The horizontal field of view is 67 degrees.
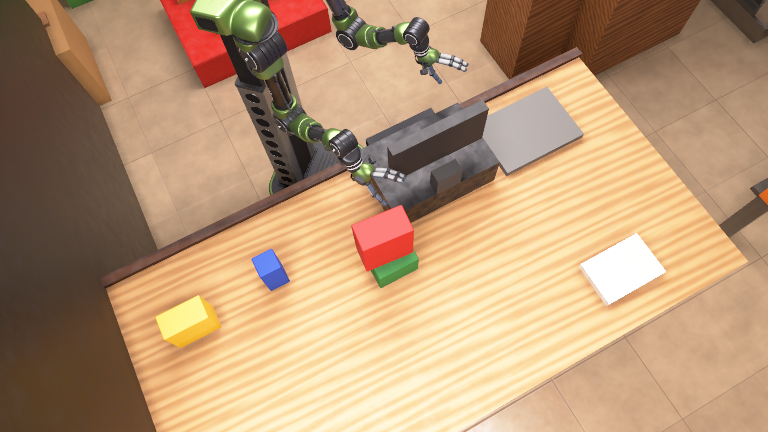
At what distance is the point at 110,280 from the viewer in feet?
7.116

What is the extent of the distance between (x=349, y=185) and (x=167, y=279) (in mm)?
774

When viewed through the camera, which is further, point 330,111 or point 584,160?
point 330,111

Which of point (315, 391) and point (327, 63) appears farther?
point (327, 63)

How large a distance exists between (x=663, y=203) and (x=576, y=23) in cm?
156.3

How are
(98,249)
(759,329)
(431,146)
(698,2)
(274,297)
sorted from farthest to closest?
(698,2) → (759,329) → (98,249) → (274,297) → (431,146)

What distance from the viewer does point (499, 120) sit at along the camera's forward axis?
2.365 m

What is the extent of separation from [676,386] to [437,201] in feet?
5.609

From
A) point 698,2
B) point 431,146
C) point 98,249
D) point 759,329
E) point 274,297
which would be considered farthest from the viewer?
point 698,2

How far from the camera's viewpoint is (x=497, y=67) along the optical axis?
3680 millimetres

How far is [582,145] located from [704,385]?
1.491 metres

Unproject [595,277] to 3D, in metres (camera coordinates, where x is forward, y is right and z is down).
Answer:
(2.100, 0.761, 0.221)

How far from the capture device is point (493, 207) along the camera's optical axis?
7.385ft

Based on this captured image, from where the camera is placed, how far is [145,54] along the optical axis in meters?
3.814

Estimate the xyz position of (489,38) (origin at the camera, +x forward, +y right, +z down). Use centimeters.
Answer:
(362.5, 65.6, -110.3)

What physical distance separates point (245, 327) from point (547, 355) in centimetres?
107.4

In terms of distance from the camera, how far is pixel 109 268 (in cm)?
232.9

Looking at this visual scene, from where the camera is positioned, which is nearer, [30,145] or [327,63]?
[30,145]

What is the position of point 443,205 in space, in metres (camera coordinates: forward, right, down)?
(2.253, 0.230, -0.041)

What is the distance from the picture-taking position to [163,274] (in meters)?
2.192

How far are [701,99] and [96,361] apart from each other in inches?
137.94

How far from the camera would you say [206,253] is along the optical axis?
7.279 ft

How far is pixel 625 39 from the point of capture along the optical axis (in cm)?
340.2
